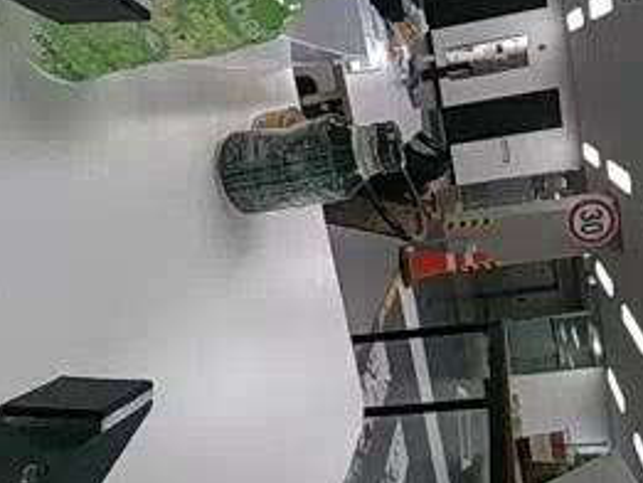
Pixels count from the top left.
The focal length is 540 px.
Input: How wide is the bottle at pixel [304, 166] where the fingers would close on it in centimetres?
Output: 5.7 cm
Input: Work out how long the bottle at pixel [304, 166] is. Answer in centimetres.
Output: 13.8 cm
